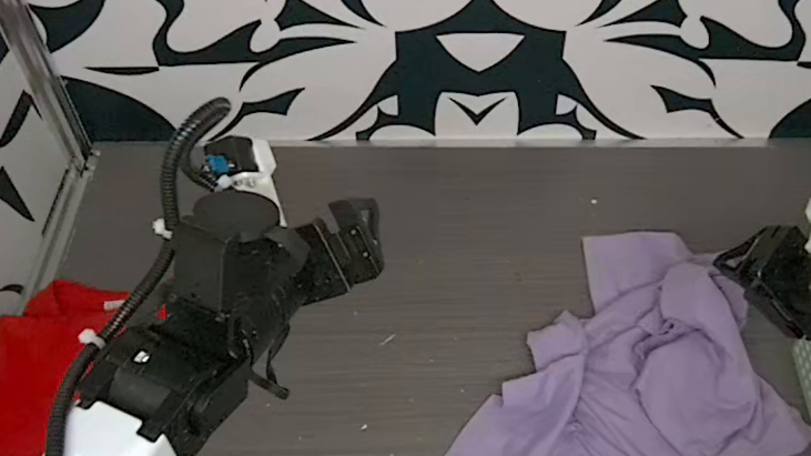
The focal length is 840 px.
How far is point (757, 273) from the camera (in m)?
0.768
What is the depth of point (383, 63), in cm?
116.6
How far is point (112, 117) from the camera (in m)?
1.244
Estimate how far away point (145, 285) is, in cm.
55.6
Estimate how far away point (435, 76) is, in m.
1.180
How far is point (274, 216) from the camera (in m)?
0.555
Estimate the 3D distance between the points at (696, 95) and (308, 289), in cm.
78.3
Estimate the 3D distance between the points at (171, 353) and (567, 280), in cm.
64.6
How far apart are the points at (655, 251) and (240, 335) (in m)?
0.688
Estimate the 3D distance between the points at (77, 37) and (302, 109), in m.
0.316
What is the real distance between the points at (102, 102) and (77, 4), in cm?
16.8
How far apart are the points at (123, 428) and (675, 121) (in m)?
0.974
